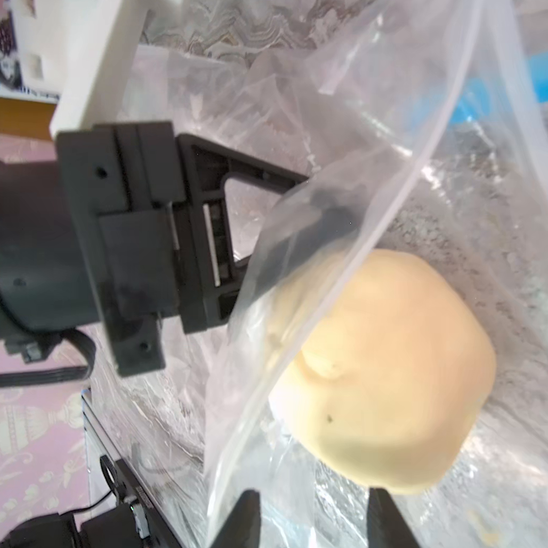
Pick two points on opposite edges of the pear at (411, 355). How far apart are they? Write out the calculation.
Real size: about 6.9 cm
Edge pixels: (332, 469), (456, 292)
Size in pixels = sqrt((456 - 332)^2 + (469 - 292)^2) = 216 px
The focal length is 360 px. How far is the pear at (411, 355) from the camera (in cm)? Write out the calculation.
Distance = focal length * real size / size in pixels = 360 * 6.9 / 216 = 11.5 cm
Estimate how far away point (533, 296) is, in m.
0.123
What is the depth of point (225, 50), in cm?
23.4
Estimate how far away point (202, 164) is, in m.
0.125
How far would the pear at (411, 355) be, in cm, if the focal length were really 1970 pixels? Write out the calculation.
Distance = focal length * real size / size in pixels = 1970 * 6.9 / 216 = 62.9 cm
